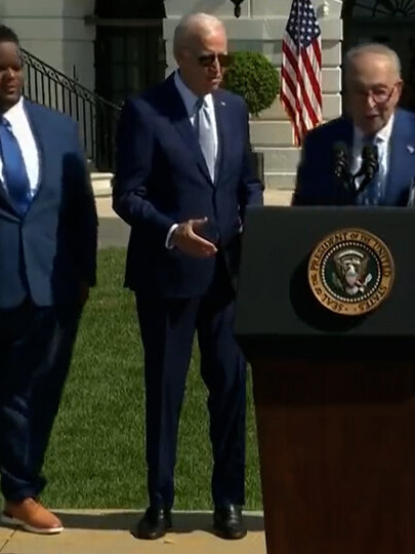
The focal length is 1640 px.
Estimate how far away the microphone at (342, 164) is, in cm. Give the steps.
Opposite edges: (342, 141), (343, 186)
Physical span across the line of sight ≈ 13.9 cm
Apparent span = √((343 - 342)² + (186 - 141)²) = 45 px
Depth = focal length × physical span / apparent span = 1640 × 13.9 / 45 = 506.6 cm
